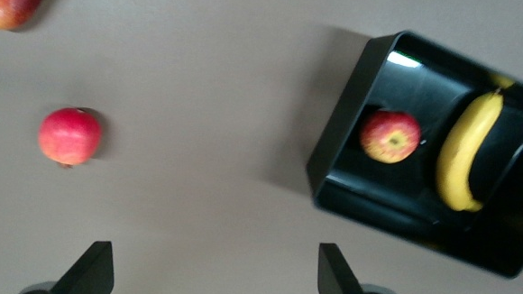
Question: Would you mind estimating how wide the apple @ (389, 134) is?
(A) 1.7 cm
(B) 3.6 cm
(C) 7.7 cm
Answer: C

Question: Before I do anything, I need to know how wide the pinkish pomegranate @ (68, 134) is.
(A) 15.0 cm
(B) 21.2 cm
(C) 7.5 cm
(D) 10.6 cm
Answer: C

Question: How much distance separates the camera from the apple @ (389, 134)?
(A) 20.3 cm
(B) 46.3 cm
(C) 69.8 cm
(D) 30.7 cm
Answer: B

